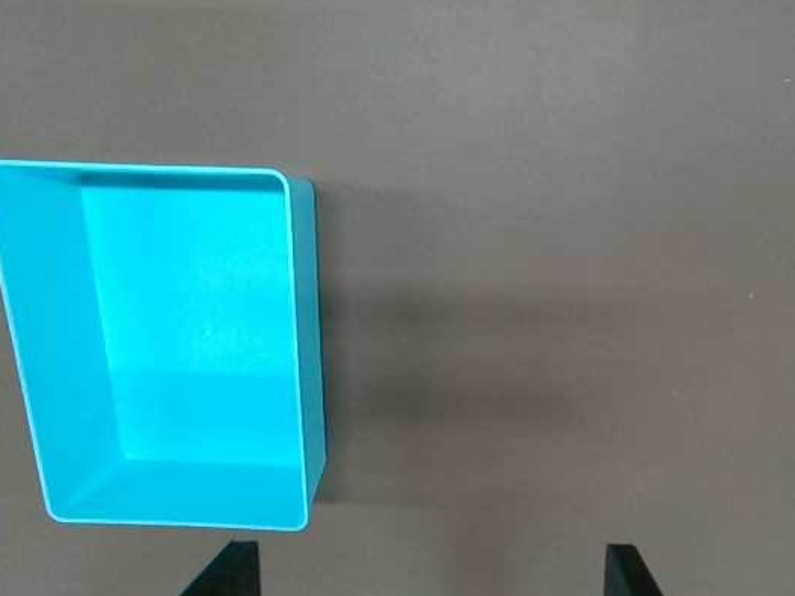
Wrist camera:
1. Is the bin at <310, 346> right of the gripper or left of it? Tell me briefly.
Horizontally, the bin at <310, 346> is offset from the gripper to the left.
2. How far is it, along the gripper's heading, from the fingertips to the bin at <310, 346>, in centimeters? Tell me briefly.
Looking down the gripper's axis, the fingertips are behind the bin at <310, 346> by 37.0 centimeters.
